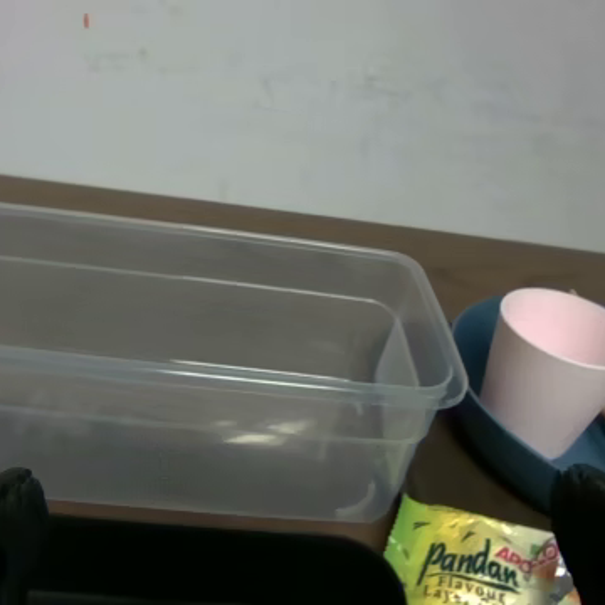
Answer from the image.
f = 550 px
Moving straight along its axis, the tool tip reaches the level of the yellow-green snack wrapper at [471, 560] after 9 centimeters.
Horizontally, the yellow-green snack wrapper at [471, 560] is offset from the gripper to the right.
